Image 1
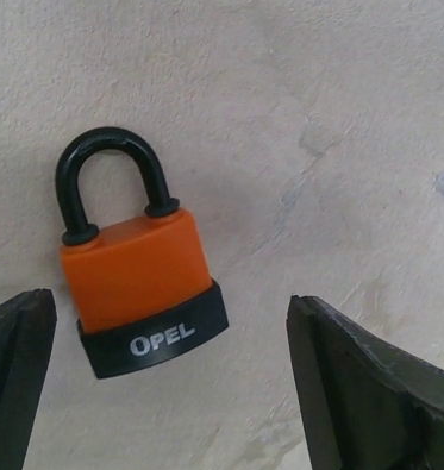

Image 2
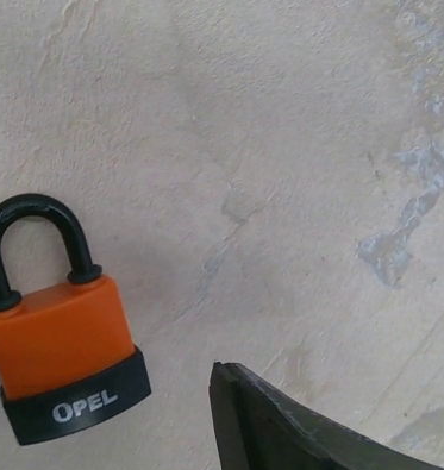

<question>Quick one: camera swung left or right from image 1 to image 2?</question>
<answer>right</answer>
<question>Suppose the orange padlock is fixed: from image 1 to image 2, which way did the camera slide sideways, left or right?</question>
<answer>right</answer>
